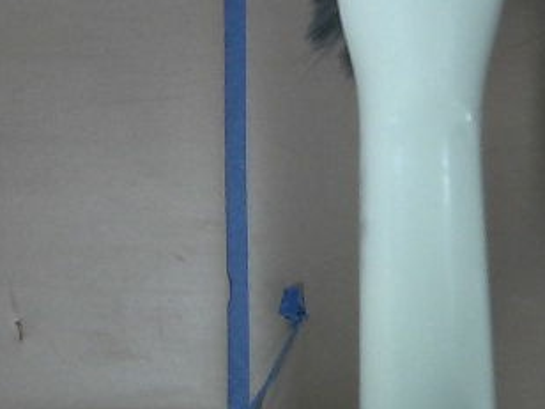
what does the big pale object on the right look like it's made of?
It looks like smooth, slightly glossy plastic.
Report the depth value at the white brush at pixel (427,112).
about 0.145 m
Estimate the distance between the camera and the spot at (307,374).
about 0.386 m
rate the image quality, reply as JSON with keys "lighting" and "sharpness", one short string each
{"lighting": "dim", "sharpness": "slightly soft"}
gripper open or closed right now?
Can't tell, no fingers clearly in view
